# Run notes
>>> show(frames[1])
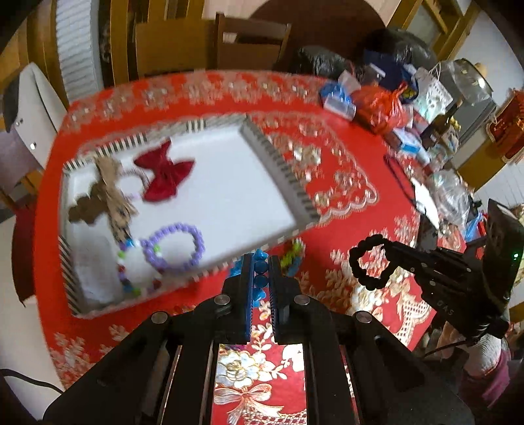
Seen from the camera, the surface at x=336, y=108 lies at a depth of 50.8 centimeters.
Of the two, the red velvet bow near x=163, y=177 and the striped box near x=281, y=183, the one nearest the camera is the red velvet bow.
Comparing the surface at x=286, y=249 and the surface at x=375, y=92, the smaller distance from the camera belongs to the surface at x=286, y=249.
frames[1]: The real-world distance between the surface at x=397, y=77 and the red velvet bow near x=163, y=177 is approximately 82.6 centimeters.
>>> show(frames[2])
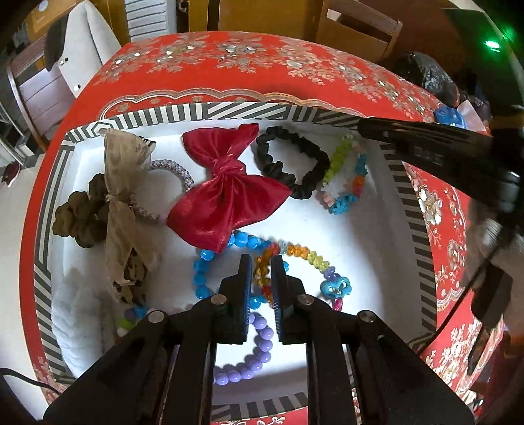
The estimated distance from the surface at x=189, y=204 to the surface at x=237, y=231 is 4.0 centimeters.
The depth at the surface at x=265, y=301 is 13.0 centimeters.
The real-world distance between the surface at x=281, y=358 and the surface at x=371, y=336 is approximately 9.9 centimeters.
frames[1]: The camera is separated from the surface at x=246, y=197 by 28.9 centimeters.
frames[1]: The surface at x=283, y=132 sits 39.5 centimeters from the camera.
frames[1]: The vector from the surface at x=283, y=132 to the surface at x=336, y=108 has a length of 25.3 centimeters.
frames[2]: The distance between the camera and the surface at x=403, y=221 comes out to 16.2 centimeters.
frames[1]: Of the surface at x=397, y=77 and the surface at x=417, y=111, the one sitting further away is the surface at x=417, y=111.
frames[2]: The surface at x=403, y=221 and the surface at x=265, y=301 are 15.0 centimeters apart.
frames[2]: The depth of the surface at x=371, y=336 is 5.1 centimeters.
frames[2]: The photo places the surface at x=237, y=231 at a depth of 14.6 centimeters.
